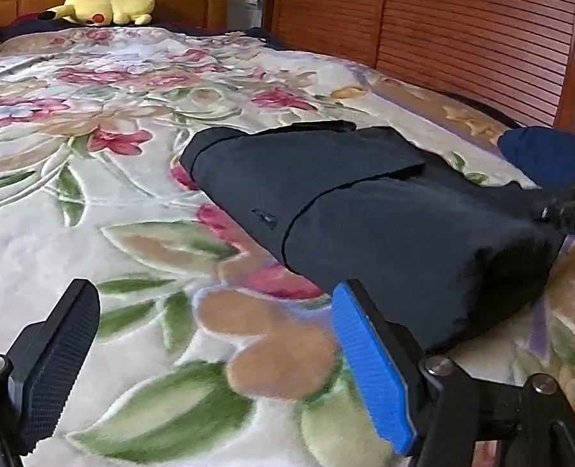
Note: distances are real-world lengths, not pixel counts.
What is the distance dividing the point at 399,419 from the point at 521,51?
101.6 cm

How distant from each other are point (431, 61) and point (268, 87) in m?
0.525

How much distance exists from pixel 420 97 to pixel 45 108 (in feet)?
2.520

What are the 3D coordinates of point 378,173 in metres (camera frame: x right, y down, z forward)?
(0.076, -0.047, 0.318)

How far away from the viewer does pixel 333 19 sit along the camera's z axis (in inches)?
51.99

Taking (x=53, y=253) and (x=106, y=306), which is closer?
(x=106, y=306)

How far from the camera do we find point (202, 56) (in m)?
1.147

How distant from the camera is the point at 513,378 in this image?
232 mm

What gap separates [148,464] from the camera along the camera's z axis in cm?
16.1

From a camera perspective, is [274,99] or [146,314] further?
[274,99]

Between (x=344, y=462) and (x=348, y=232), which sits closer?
(x=344, y=462)

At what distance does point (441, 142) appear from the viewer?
67.6 cm

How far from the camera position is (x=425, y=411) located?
0.237ft

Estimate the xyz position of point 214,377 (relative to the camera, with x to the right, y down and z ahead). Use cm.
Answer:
(-4.0, 8.5, 22.1)

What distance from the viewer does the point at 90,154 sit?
454mm

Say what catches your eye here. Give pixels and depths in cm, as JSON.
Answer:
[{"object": "yellow plush toy", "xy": [102, 4], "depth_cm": 129.1}, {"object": "floral blanket", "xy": [31, 154], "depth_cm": 42.4}]

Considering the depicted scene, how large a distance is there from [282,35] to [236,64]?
0.663 m

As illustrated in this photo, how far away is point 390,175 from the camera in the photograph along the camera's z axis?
1.052 feet
